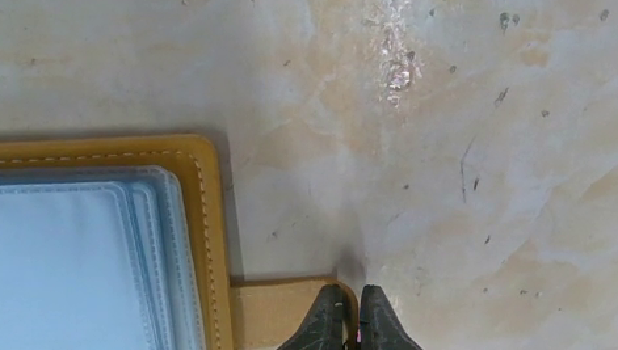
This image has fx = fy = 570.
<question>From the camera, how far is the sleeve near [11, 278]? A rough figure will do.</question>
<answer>Approximately 5 inches.</answer>
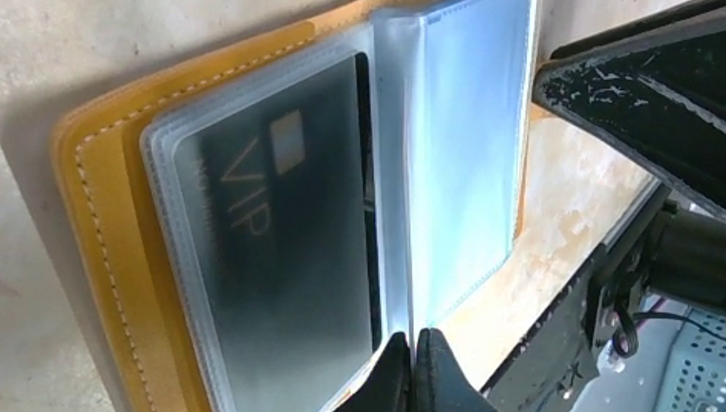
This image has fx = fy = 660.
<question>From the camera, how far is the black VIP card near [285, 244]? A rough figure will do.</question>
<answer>Approximately 5 inches.</answer>
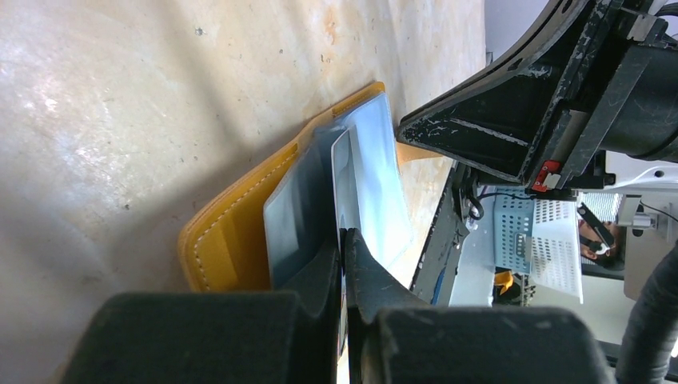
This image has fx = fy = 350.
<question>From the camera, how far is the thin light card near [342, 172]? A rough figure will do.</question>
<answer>Approximately 6 inches.</answer>
